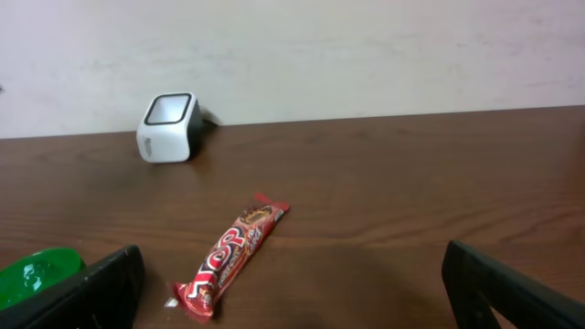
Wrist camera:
Which way is the candy bar from the fingertips, left or right, and how far? A rough figure will do.
=> left by 55 millimeters
Is the gap between the fingertips and the scanner smaller than 200 millimeters? (yes/no)
=> no
What forward distance along the gripper's axis separates the fingertips from the candy bar? A rough figure will do.
=> 149 millimeters
